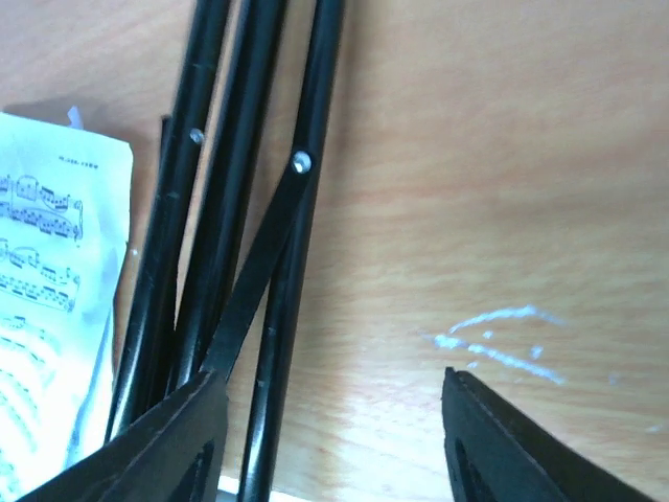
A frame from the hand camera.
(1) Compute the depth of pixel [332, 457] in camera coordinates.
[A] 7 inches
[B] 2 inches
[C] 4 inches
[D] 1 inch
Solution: A
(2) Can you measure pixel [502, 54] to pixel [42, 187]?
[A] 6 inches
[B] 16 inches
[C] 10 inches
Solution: C
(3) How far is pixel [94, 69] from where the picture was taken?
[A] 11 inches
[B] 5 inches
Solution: A
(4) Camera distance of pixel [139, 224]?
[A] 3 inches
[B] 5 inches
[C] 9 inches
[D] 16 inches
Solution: C
